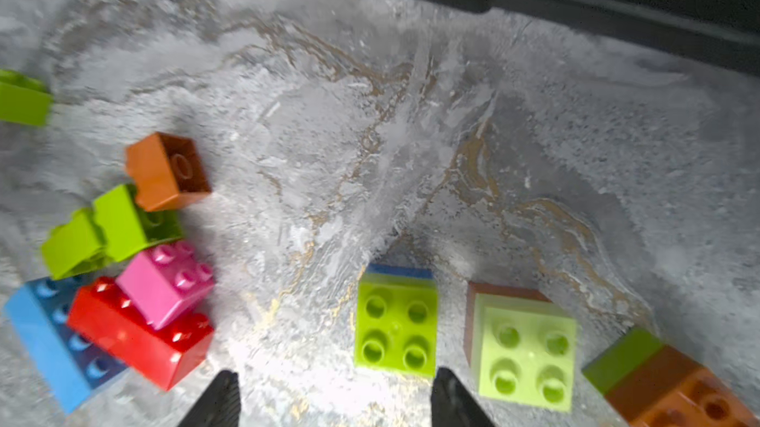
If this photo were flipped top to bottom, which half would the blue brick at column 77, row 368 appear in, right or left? Left.
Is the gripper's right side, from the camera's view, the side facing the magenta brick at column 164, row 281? No.
